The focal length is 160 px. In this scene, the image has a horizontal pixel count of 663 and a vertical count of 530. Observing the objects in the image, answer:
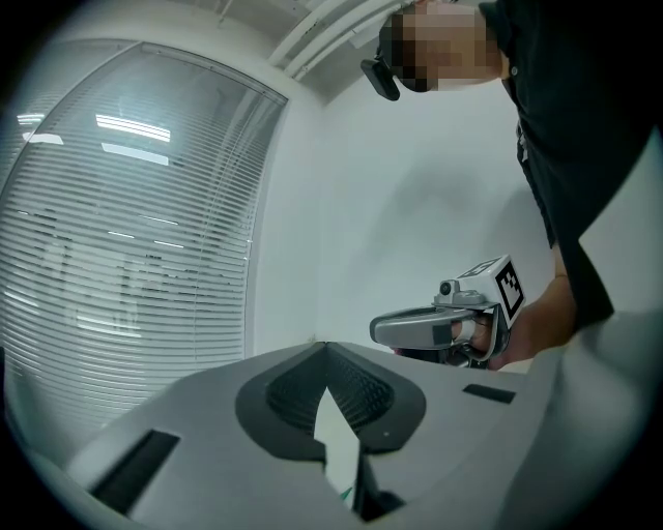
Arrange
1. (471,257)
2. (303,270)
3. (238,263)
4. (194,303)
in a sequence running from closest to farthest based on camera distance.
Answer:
(471,257) < (194,303) < (238,263) < (303,270)

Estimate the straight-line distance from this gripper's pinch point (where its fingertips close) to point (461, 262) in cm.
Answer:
38.4

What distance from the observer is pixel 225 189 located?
0.46 m

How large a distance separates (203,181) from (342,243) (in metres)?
0.55

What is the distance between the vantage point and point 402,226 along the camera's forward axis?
0.45m

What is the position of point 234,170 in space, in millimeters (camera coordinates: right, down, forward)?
(-361, -358, 480)

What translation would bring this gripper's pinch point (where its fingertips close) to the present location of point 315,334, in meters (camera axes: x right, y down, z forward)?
(-0.072, 0.238, 0.508)

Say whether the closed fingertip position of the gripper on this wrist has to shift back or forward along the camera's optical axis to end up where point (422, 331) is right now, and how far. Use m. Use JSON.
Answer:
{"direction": "back", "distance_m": 0.019}

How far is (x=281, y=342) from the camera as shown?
1.705 feet

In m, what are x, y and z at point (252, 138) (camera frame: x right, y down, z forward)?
(-0.343, -0.556, 0.528)

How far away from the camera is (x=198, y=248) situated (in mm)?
392

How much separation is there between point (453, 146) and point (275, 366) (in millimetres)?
649

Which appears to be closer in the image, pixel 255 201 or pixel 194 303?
pixel 194 303

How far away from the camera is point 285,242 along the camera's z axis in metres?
0.58

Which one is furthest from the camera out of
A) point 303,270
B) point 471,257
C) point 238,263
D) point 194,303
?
point 303,270

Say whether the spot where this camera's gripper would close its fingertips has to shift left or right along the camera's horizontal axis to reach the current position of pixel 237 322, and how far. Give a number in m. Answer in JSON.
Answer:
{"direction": "left", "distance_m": 0.311}

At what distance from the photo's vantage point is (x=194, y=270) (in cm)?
37.8

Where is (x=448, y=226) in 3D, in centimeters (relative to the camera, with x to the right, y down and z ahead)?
(31.3, -10.4, 35.4)

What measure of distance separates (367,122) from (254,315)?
99.8 centimetres

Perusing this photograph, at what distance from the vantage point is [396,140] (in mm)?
494

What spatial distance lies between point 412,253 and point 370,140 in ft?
1.84

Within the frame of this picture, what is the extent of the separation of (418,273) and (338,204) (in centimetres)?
44.0

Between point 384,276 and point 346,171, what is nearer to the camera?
point 384,276

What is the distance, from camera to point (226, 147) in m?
0.45

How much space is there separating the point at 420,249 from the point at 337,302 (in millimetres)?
343

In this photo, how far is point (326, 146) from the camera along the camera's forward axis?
2.603ft
